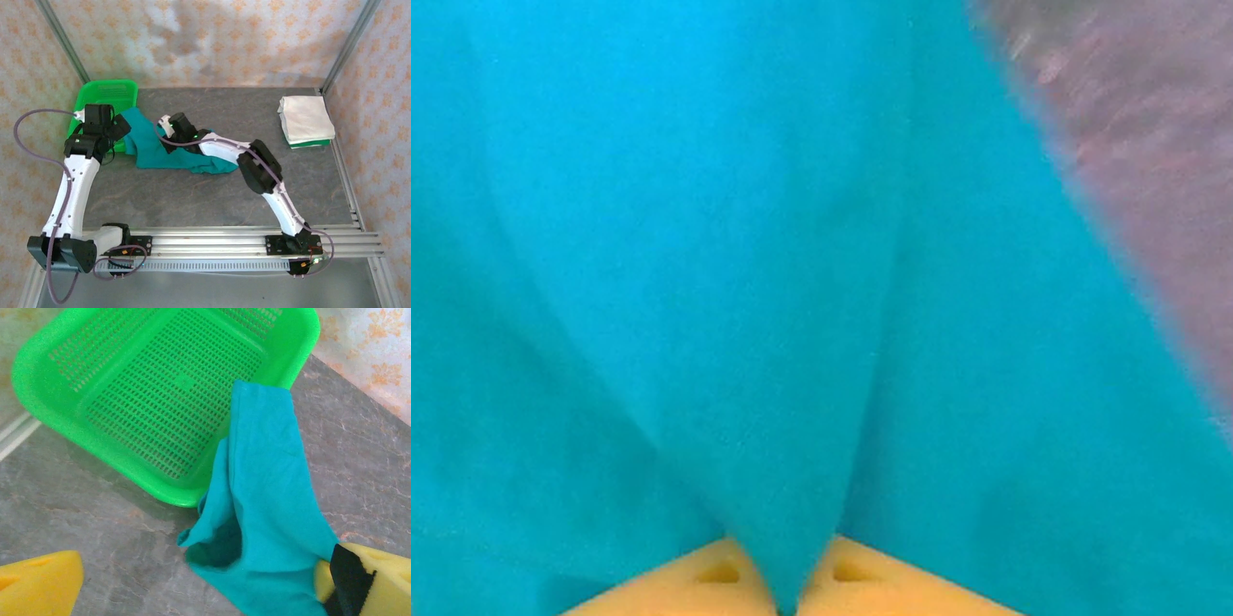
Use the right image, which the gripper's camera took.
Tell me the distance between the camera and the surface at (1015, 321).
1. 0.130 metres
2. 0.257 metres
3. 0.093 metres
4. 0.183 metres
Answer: 4
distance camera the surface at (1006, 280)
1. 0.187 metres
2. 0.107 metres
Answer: 1
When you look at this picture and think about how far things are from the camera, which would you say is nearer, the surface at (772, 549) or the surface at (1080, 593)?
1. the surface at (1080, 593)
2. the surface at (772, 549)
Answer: 2
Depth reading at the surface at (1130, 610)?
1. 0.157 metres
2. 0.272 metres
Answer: 1
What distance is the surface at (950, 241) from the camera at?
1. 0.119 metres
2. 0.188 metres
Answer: 2
